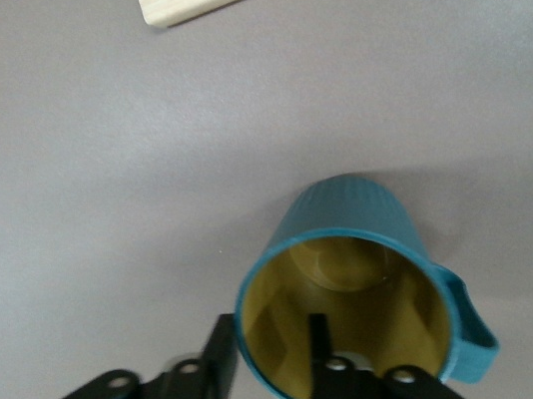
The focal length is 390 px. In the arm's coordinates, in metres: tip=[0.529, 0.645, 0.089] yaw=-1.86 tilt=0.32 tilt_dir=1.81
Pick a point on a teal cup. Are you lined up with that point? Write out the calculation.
Teal cup: at (346, 257)
Spot straight below the gripper: (271, 334)
Gap right in the image: about 0.021 m
Gap up in the image: about 0.005 m
Image right, in the arm's axes = (cos(yaw), sin(yaw)) = (cos(-1.86), sin(-1.86)) = (-0.285, -0.958)
Image up, in the arm's axes = (-sin(yaw), cos(yaw)) = (0.958, -0.285)
Move = gap right * image right + gap up * image up = 0.021 * (-0.285, -0.958) + 0.005 * (0.958, -0.285) = (-0.001, -0.022) m
New position = tip + move = (0.529, 0.645) + (-0.001, -0.022) = (0.528, 0.623) m
Length of the move = sqrt((-0.001)^2 + (-0.022)^2) = 0.022 m
Lined up (within 0.02 m)? 0.022 >= 0.02, so no
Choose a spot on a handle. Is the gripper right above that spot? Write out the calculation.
Handle: at (479, 347)
Spot straight below the gripper: (271, 334)
Gap right in the image: about 0.089 m
Gap up in the image: about -0.014 m
Image right, in the arm's axes = (cos(yaw), sin(yaw)) = (cos(-1.86), sin(-1.86)) = (-0.285, -0.958)
Image up, in the arm's axes = (-sin(yaw), cos(yaw)) = (0.958, -0.285)
Move = gap right * image right + gap up * image up = 0.089 * (-0.285, -0.958) + (-0.014) * (0.958, -0.285) = (-0.039, -0.081) m
New position = tip + move = (0.529, 0.645) + (-0.039, -0.081) = (0.490, 0.564) m
Length of the move = sqrt((-0.039)^2 + (-0.081)^2) = 0.090 m
Lined up (within 0.02 m)? 0.090 >= 0.02, so no
